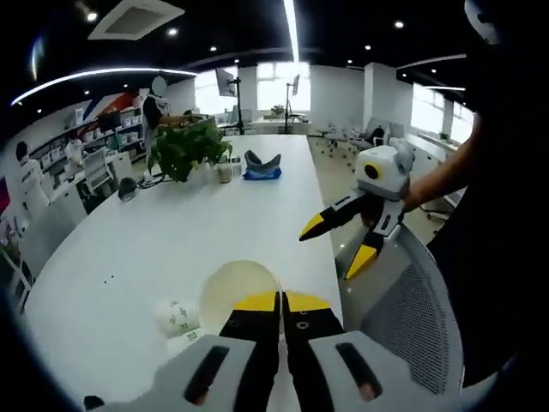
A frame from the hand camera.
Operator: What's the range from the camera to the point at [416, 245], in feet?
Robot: 0.8
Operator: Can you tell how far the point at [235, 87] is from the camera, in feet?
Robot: 6.6
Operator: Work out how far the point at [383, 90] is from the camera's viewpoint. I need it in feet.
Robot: 11.8
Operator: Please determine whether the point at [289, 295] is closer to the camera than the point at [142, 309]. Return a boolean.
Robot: true
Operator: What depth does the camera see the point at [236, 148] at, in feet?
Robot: 4.5
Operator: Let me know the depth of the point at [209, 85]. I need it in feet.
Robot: 15.4
